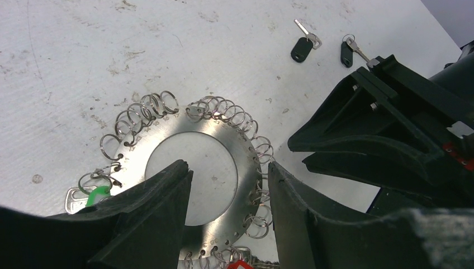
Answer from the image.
Q: To bring the green tag near 101,193 into the middle of the view after focusing on the plain silver key near 311,36, should I tell the operator to pan left or right? Answer in JSON.
A: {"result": "left"}
Q: Suppose the green tag near 101,193 were placed in the plain silver key near 311,36's spot. Would it appear larger in the camera image than it does now? Answer in JSON.
A: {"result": "no"}
Q: A laser rangefinder at the camera fires one pulse that strikes both the plain silver key near 311,36 and the green tag near 101,193. Does the reflection off the plain silver key near 311,36 come back earlier? Answer in JSON.
A: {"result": "no"}
Q: In this photo, which edge of the plain silver key near 311,36 faces toward the green tag near 101,193: right or left? Answer in JSON.
A: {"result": "left"}
